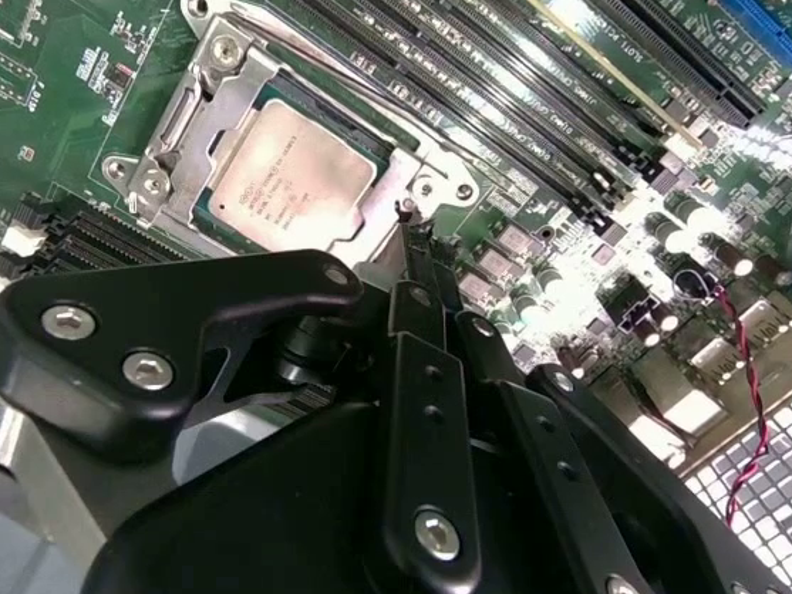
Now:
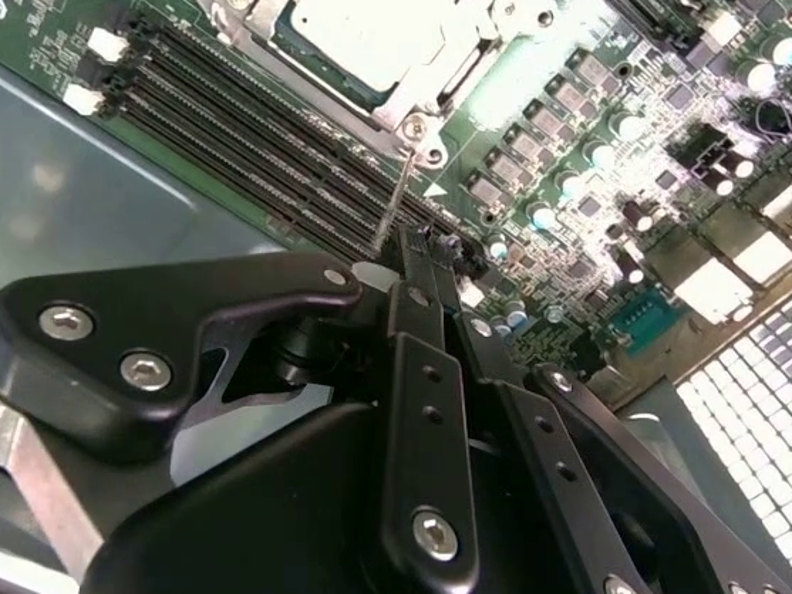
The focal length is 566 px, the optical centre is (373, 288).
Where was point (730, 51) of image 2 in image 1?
[648, 214]
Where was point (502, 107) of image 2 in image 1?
hidden
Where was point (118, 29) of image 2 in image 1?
[32, 226]
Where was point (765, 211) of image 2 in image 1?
[692, 360]
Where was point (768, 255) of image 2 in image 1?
[694, 407]
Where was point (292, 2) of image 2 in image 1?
[208, 189]
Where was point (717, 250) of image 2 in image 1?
[647, 396]
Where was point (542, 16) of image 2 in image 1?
[462, 188]
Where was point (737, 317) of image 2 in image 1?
[671, 464]
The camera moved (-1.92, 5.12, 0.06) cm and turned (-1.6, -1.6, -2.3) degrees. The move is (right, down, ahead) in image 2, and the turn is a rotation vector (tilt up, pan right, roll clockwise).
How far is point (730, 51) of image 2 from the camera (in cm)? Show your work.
Match in image 1: (648, 214)
Lens distortion: small
Corrected for the turn = (648, 214) rotated by (1.6, 1.6, 2.3) degrees = (672, 208)
Parallax in y = 208 − 51 = 157 px
Pixels from centre = 208 − 288 = -80 px
Depth = (focal length × move down − pixels from centre × move ahead) ÷ parallax = (566 × 5.12 − (-80) × 0.06) ÷ 157 = (2897.92 − (-4.8)) ÷ 157 = 2902.72 ÷ 157 = 18.5 cm
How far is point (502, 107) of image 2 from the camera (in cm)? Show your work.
Match in image 1: hidden, so can't triangulate
Depth by eye ≈ 19.2 cm
